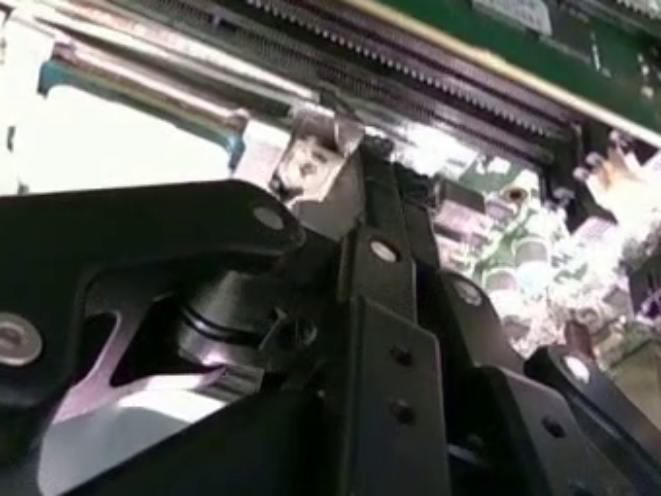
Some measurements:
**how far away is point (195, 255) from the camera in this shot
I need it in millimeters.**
Around 97 millimeters.

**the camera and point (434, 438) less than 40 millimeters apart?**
Nope.

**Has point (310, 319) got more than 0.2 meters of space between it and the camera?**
Nope.

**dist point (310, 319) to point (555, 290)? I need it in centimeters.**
Around 10.0 centimeters.

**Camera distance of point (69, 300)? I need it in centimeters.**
Around 7.9 centimeters.

